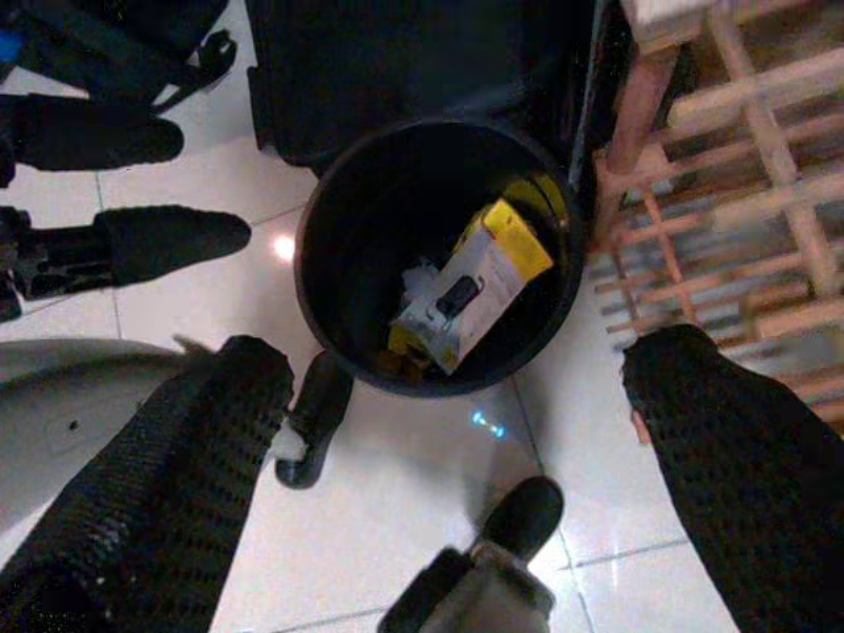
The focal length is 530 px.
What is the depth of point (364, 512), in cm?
67.0
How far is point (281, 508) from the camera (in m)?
0.700
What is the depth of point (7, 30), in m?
0.709
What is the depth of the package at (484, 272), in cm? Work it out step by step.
Real span ≈ 18.4 cm
Endpoints: (419, 343), (528, 225)
Apparent span = √((528 - 419)² + (343 - 225)²) = 161 px
Distance from the camera = focal length · real span / apparent span = 530 · 18.4 / 161 = 60.6 cm
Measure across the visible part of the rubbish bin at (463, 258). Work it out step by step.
Real span ≈ 25.4 cm
Endpoints: (296, 258), (583, 258)
Apparent span = 583 - 296 = 287 px
